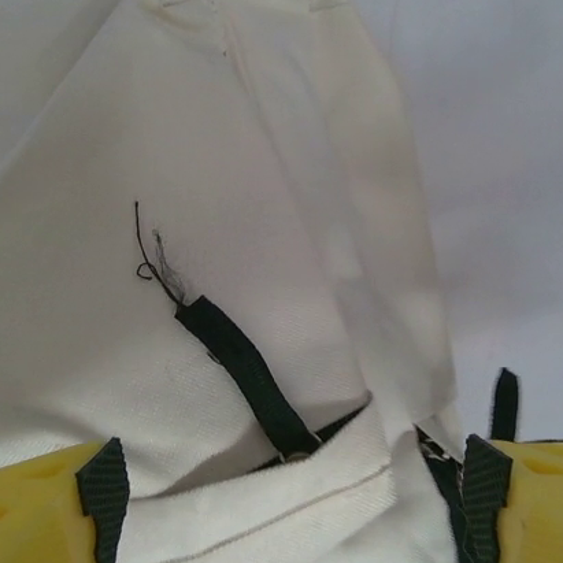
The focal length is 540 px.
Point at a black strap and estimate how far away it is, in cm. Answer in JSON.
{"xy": [204, 319], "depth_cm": 16.0}
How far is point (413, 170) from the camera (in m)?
0.266
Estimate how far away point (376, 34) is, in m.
0.286
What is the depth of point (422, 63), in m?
0.294
